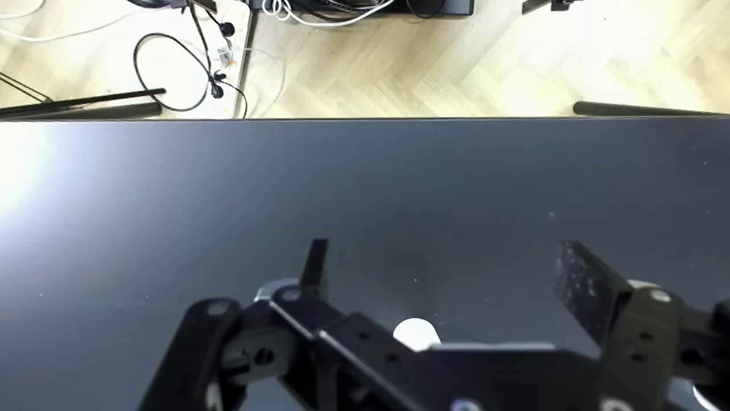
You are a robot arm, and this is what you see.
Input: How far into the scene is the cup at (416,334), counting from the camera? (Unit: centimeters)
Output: Maybe 55.8 cm.
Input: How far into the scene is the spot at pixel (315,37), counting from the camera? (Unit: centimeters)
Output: Maybe 141.4 cm.
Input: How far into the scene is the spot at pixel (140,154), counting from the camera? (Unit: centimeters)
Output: Maybe 50.0 cm.
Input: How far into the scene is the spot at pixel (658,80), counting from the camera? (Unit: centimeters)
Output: Maybe 144.6 cm.
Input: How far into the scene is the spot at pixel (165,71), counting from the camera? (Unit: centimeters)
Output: Maybe 147.8 cm.
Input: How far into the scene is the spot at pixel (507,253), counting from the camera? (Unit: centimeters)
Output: Maybe 54.6 cm.
